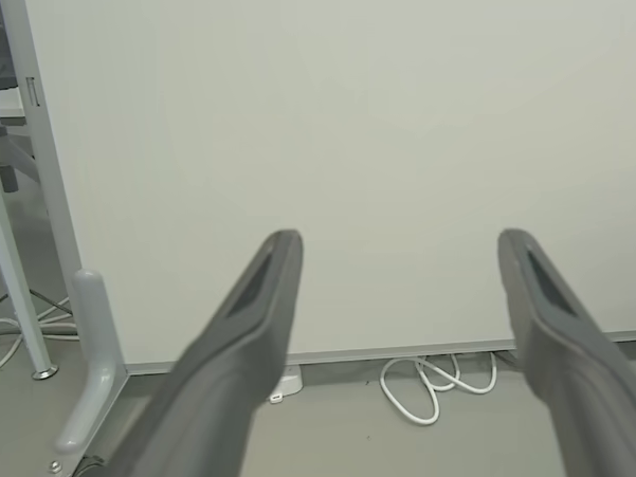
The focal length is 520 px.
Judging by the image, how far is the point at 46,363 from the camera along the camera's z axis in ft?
3.310

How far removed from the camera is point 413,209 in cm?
74.3

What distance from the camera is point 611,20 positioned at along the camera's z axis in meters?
0.609

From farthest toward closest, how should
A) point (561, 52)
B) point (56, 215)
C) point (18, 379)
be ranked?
point (18, 379) → point (56, 215) → point (561, 52)

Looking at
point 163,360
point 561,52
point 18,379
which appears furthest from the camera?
point 18,379

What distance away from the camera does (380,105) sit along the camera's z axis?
0.682 meters

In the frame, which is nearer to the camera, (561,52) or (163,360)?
(561,52)

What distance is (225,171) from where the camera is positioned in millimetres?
737

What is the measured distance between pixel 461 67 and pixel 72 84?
1.622 ft

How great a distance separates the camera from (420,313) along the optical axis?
2.688 feet

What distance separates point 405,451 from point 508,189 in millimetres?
409

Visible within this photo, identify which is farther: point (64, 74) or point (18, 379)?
point (18, 379)

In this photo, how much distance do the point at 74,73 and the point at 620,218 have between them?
0.782 m

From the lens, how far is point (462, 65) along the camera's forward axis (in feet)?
2.133

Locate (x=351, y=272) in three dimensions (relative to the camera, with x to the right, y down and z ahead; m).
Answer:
(0.054, 0.050, 0.793)

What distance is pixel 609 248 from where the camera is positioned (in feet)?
2.462

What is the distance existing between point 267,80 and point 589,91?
0.435 m

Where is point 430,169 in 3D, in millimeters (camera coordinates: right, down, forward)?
(159, -98, 716)

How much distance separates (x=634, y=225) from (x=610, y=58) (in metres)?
0.266

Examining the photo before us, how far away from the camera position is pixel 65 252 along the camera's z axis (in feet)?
2.643

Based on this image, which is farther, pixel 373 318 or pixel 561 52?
pixel 373 318

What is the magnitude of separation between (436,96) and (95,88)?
43.4 centimetres

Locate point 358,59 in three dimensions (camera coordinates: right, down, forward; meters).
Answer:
(0.053, -0.231, 0.659)
